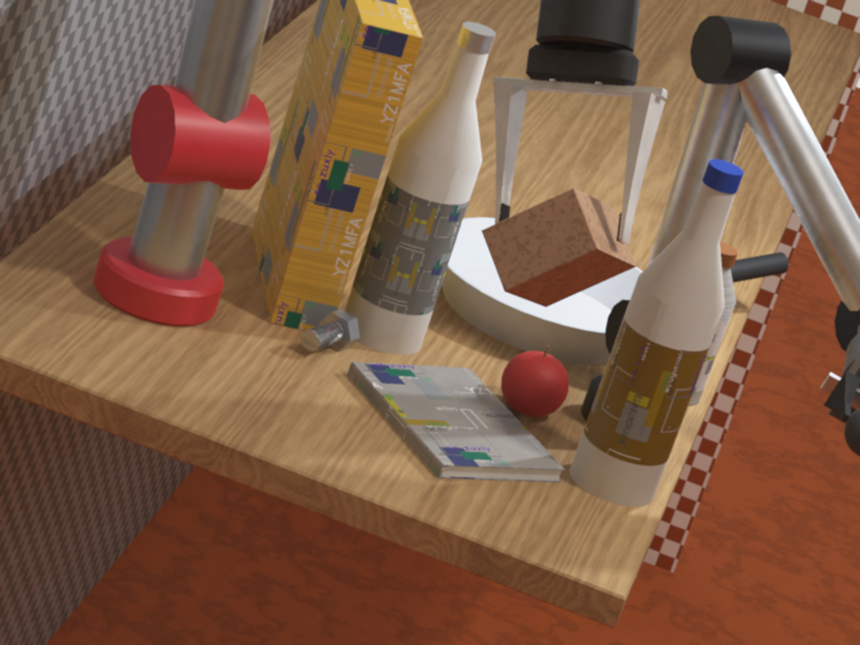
sensor-to-point at (710, 303) distance:
251 cm
camera depth of the bolt at (332, 332):
267 cm
lens-to-book at (454, 422) distance:
259 cm
